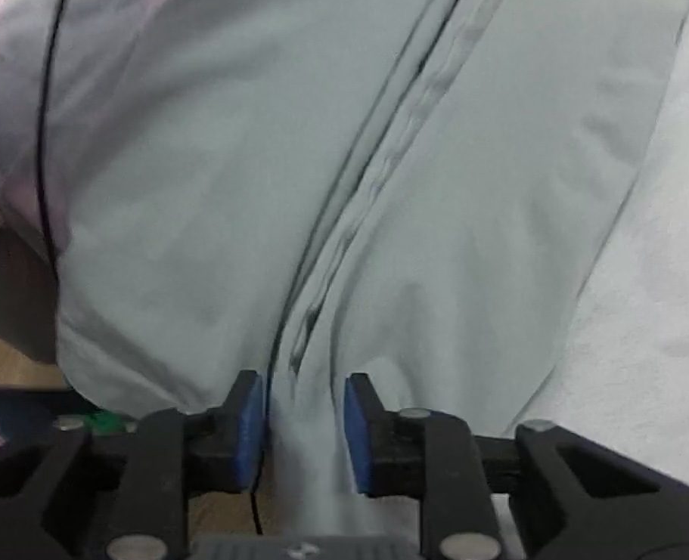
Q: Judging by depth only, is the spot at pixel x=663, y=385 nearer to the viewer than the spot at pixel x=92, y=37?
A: Yep
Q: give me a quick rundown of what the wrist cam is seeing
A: A pale grey-green piece of fabric with a long seam or placket running diagonally fills most of the view, with white material on the right. Two black gripper fingers with blue pads come in from the bottom, on either side of a fold in the cloth. A thin black cable hangs down on the left.
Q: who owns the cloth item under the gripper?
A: Can't tell from the photo.
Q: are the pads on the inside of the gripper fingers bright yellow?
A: No, they're blue.
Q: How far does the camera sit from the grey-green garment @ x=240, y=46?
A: 0.215m
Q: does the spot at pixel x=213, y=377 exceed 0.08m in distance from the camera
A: Yep
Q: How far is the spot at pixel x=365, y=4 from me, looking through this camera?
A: 0.212m
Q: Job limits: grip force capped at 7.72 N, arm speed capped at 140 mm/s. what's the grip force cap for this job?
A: 7.72 N
